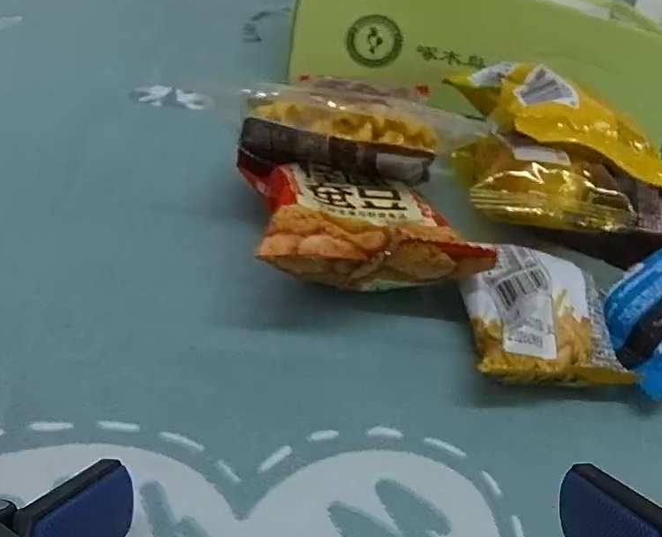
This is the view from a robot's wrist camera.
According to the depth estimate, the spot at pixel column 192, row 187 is 0.293 meters from the camera.
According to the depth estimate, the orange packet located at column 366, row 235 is 0.217 meters from the camera.
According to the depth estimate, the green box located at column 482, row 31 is 0.390 meters from the camera.
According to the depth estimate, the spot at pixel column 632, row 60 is 0.398 meters from the camera.
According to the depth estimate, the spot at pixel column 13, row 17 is 0.473 meters from the camera.
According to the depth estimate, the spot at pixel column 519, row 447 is 0.201 meters from the camera.
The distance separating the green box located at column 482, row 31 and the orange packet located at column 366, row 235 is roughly 0.236 meters.
